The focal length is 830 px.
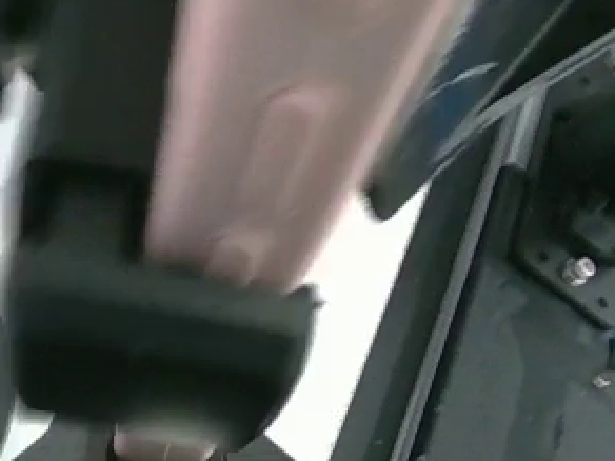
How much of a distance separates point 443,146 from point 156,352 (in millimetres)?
76

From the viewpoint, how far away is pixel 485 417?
371 millimetres

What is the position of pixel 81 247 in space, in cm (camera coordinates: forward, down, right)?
(6.5, 0.1, -1.8)

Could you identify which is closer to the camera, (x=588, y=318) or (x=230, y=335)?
(x=230, y=335)

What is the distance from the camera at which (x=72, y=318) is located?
6.4 centimetres

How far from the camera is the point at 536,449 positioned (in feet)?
1.241

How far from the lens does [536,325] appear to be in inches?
16.29

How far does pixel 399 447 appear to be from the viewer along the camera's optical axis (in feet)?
1.126

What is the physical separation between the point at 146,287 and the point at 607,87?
1.438 ft

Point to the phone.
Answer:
(331, 3)

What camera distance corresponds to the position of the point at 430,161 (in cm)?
13.2

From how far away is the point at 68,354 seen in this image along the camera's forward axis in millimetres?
66

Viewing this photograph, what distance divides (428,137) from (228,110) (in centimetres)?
7.7

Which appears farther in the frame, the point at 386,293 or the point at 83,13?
the point at 386,293

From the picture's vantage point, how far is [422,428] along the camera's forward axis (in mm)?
353

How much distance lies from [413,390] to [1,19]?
1.000 ft

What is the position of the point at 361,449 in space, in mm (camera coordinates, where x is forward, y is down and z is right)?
(331, 87, 21)

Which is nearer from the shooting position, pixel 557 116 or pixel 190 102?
pixel 190 102
